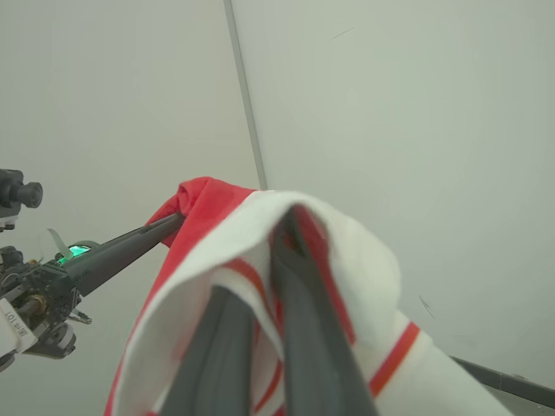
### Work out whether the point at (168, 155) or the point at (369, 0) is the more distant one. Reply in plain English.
The point at (168, 155) lies farther out.

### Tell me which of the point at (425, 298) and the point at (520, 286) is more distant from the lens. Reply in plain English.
The point at (425, 298), by depth.

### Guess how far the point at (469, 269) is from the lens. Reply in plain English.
68.0 cm.

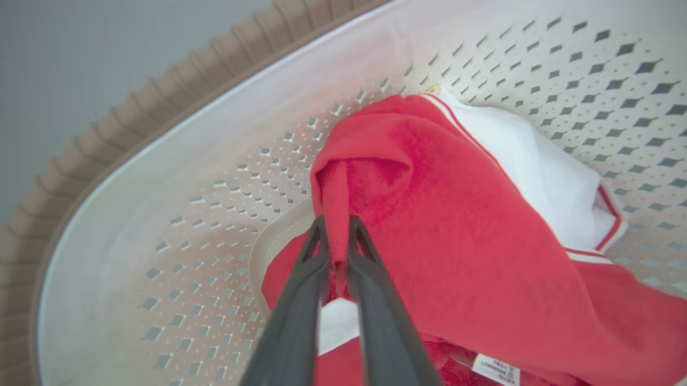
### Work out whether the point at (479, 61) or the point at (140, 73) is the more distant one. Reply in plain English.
The point at (140, 73) lies farther out.

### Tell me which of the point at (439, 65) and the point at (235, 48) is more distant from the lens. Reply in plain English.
The point at (439, 65), by depth.

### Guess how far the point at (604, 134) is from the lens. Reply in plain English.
14.9 cm.

